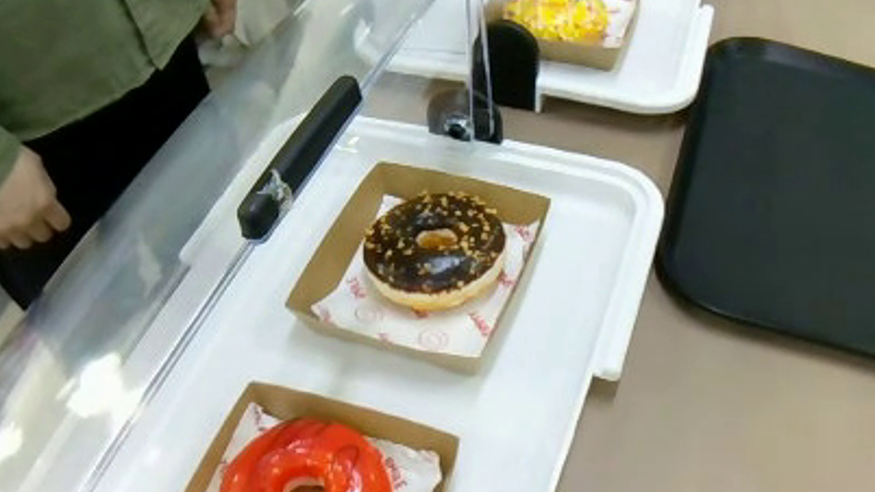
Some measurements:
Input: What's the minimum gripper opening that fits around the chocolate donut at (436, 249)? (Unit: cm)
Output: 9.0 centimeters
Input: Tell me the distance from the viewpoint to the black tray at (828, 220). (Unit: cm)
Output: 54.2 centimeters
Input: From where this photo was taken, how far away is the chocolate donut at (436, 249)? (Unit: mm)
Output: 513 millimeters
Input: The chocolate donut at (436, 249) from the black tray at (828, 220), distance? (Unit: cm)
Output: 29.9 centimeters
